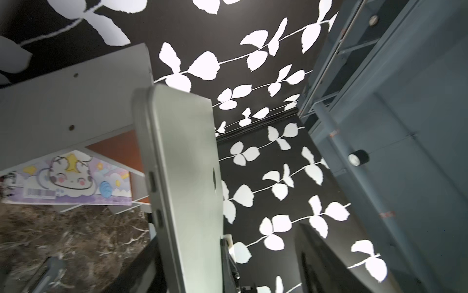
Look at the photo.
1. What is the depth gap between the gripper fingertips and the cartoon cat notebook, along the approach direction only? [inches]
7.8
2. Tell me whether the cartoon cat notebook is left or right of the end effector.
left
